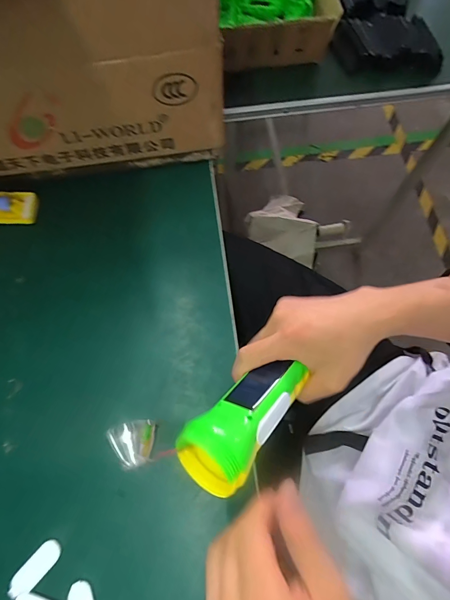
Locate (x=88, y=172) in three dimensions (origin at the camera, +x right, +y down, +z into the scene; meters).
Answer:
(-0.182, -0.169, 0.432)

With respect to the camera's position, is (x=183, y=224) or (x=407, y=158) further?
(x=407, y=158)

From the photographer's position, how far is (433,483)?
0.29 m

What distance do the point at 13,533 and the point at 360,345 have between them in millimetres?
378

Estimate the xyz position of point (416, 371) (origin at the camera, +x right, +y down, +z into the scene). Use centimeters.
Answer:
(25.7, 9.5, 43.6)

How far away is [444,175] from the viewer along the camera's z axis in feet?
4.47

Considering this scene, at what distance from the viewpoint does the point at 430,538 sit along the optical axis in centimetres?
24.3

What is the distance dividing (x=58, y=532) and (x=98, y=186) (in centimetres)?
39.5

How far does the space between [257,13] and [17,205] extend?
19.17 inches

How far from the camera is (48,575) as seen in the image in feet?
0.98

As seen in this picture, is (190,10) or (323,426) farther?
(323,426)

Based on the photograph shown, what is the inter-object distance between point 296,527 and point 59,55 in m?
0.42

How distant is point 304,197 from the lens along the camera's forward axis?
1425 millimetres

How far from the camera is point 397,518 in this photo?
0.28 meters

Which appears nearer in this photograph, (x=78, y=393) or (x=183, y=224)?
(x=78, y=393)

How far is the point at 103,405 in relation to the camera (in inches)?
14.02

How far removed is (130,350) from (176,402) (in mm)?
80

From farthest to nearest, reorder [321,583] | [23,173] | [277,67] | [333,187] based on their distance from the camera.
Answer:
1. [333,187]
2. [277,67]
3. [23,173]
4. [321,583]

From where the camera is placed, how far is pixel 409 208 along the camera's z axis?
1309 mm

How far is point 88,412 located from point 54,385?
4.9cm

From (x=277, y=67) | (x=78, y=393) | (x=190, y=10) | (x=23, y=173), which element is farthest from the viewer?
(x=277, y=67)

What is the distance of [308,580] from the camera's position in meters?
0.18

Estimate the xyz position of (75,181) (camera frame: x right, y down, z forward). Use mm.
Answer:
(-199, -158, 432)
